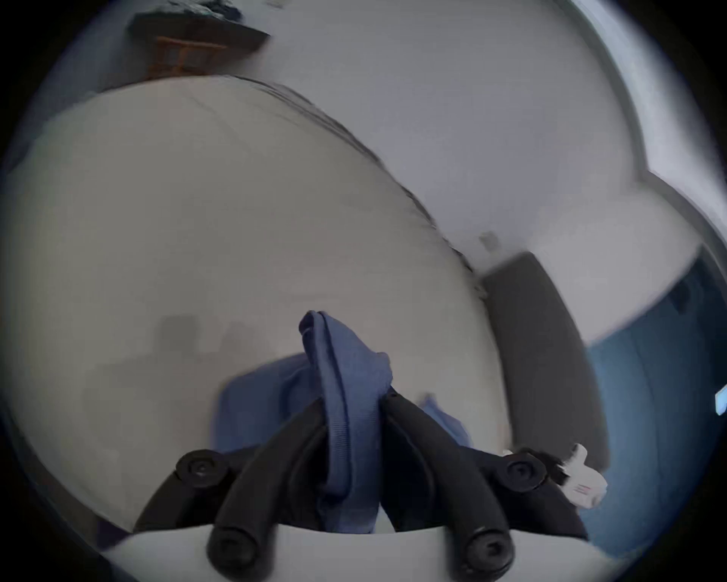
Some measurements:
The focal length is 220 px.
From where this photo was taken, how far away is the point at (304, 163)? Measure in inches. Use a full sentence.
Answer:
The range from the camera to the point at (304, 163) is 22.0 inches.
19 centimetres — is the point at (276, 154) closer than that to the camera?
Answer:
No.
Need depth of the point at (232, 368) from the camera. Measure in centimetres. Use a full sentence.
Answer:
The depth of the point at (232, 368) is 21.3 centimetres.
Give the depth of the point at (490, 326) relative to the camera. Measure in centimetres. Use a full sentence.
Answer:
The point at (490, 326) has a depth from the camera of 115.6 centimetres.
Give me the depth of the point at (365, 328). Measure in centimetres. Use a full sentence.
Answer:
Looking through the camera, the point at (365, 328) is about 42.9 centimetres away.
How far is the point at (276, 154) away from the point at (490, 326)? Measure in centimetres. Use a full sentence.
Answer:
The point at (276, 154) and the point at (490, 326) are 134.6 centimetres apart.
